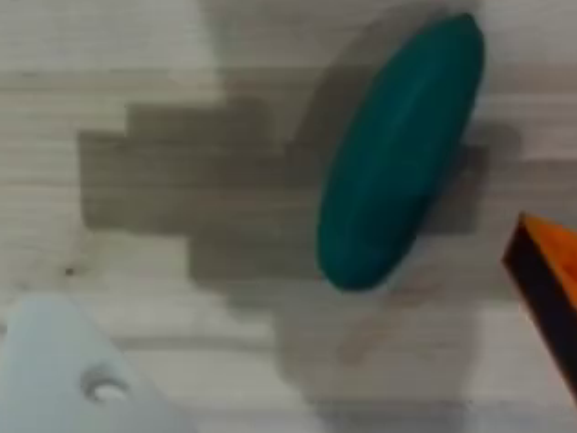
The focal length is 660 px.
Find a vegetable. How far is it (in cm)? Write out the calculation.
Position in the image: (402, 150)
Edges: (330, 283), (469, 13)
Size in the image = √((469 - 330)² + (283 - 13)²) = 304 px
True size ≈ 8.9 cm
Depth = focal length · true size / size in the image = 660 · 8.9 / 304 = 19.3 cm
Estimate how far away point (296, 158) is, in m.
0.217
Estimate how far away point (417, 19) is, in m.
0.197
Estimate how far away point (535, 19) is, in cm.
19.4
